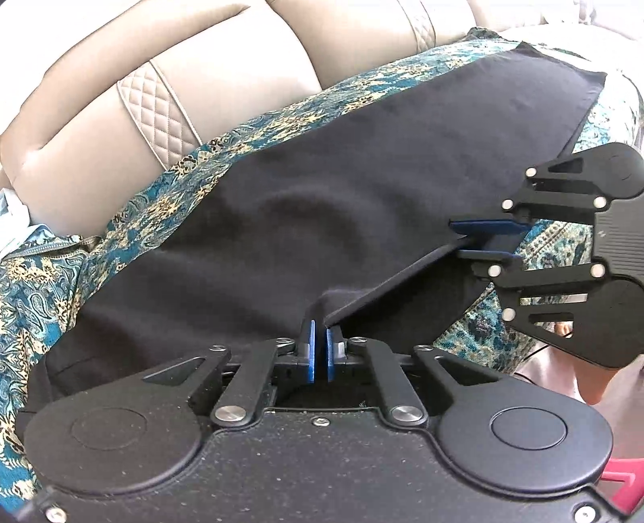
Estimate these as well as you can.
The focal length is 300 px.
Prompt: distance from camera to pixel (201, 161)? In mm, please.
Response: 457

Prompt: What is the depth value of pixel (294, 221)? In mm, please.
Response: 232

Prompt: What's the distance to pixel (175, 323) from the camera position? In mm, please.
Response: 203

